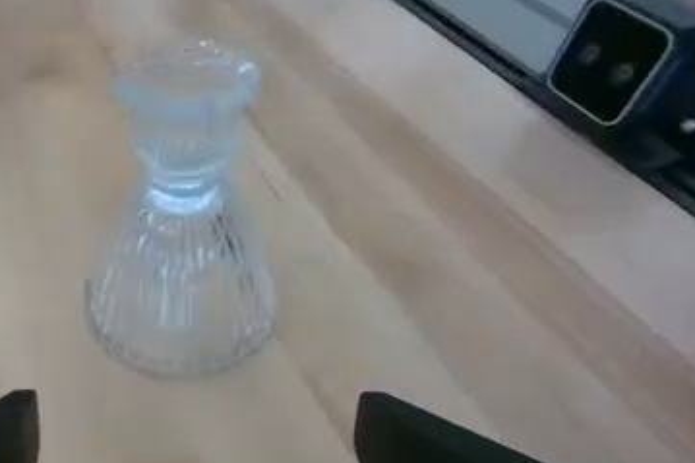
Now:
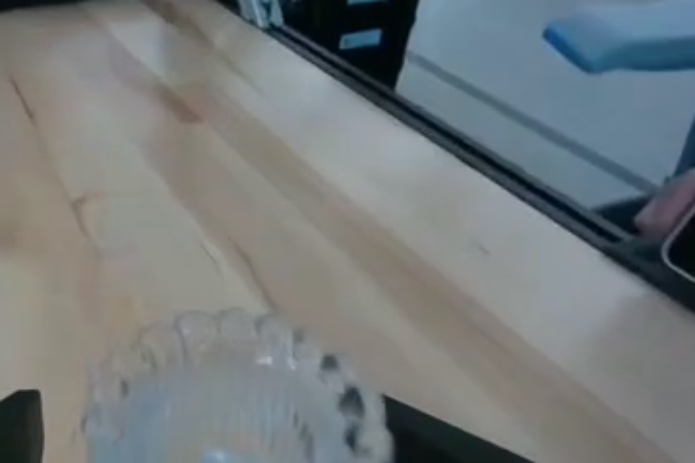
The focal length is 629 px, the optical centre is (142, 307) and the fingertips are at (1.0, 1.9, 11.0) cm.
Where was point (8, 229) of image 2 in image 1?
[52, 64]
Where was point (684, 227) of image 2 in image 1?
[562, 56]
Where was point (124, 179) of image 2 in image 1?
[144, 31]
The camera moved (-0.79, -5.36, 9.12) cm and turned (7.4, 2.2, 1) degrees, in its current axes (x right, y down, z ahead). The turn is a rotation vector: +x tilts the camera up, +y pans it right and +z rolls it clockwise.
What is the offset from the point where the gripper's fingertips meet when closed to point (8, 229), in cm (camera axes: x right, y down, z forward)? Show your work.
Match in image 1: (52, 64)
Lens distortion: small
With the camera's turn undone = (52, 64) rotated by (-7.4, -2.2, -1) degrees = (28, 154)
Disparity in y = 154 - 229 = -75 px
Pixels from centre = 154 - 307 = -153 px
Depth = (focal length * move down - pixels from centre * move ahead) / disparity = (629 * (-5.36) - (-153) * 9.12) / (-75) = (-3371.44 - (-1395.36)) / (-75) = -1976.08 / (-75) = 26.3 cm
Right of the camera = (x - centre x) * depth / focal length = (8 - 142) * 26.3 / 629 = -5.6 cm
Down from the camera = (y - centre y) * depth / focal length = (229 - 307) * 26.3 / 629 = -3.3 cm
Offset = (right, down, depth) - fingertips = (-5.6, -3.3, 26.3) - (1.0, 1.9, 11.0) = (-6.6, -5.2, 15.3) cm
Between the fingers? no
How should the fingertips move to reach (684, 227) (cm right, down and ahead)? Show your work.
Match in image 1: (562, 56)
Lens distortion: small
With the camera's turn undone = (562, 56) rotated by (-7.4, -2.2, -1) degrees = (508, 144)
Disparity in x = 508 - 684 = -176 px
Pixels from centre = 508 - 142 = 366 px
Depth = (focal length * move right - pixels from centre * move ahead) / disparity = (629 * (-0.79) - 366 * 9.12) / (-176) = (-496.91 - 3337.92) / (-176) = -3834.83 / (-176) = 21.8 cm
Right of the camera ≈ 19.0 cm
Down from the camera ≈ -2.8 cm
Offset = (right, down, depth) - fingertips = (19.0, -2.8, 21.8) - (1.0, 1.9, 11.0) = (18.0, -4.7, 10.8) cm
Between the fingers? no
